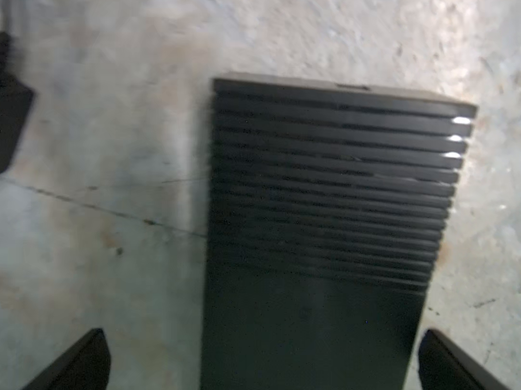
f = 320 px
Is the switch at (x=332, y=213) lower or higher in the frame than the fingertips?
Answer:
higher
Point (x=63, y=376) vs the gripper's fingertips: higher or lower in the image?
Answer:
lower
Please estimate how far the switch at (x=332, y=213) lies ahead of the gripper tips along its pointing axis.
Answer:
1.1 cm
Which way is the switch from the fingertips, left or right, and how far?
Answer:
right: 2.0 cm
